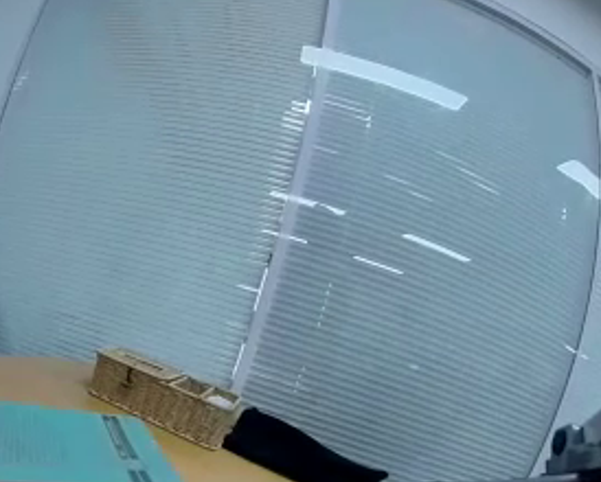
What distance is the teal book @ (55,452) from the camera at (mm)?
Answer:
about 213 millimeters
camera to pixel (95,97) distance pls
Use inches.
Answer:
about 38.7 inches
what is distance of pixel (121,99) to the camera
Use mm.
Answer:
about 991 millimeters
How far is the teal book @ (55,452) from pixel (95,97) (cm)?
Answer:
about 112.4 centimeters
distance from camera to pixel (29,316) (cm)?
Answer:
about 79.2 centimeters
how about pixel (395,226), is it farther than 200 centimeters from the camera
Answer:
no
